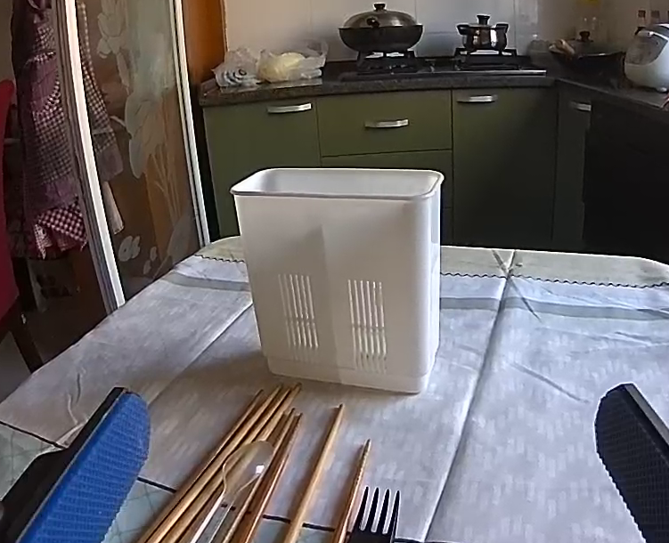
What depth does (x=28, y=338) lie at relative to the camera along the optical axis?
1.396m

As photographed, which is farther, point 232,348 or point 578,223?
point 578,223

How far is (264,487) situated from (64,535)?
0.891ft

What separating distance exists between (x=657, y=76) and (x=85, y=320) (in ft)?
7.351

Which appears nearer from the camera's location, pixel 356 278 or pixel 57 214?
pixel 356 278

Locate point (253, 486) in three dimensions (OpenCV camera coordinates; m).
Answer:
(-0.053, 0.139, 0.334)

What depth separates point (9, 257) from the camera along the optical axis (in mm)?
1285

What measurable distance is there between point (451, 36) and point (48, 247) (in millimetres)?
1839

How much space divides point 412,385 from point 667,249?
44.04 inches

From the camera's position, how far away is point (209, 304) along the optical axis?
580 mm

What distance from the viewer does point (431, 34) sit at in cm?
223.1

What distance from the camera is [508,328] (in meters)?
0.481

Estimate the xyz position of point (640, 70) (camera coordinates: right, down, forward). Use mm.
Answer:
(943, -617, 1428)

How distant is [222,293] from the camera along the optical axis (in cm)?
60.2

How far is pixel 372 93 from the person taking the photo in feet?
6.017

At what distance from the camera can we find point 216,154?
192.5 cm

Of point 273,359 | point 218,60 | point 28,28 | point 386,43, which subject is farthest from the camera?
point 218,60

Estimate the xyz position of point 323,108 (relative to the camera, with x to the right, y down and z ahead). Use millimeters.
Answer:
(-41, -569, 1858)

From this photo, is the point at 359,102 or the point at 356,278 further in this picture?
the point at 359,102

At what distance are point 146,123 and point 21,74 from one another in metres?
0.382

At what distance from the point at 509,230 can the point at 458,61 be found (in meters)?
0.691

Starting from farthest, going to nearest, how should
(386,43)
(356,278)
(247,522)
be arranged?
(386,43), (356,278), (247,522)

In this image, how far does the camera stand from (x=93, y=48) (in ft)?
3.430
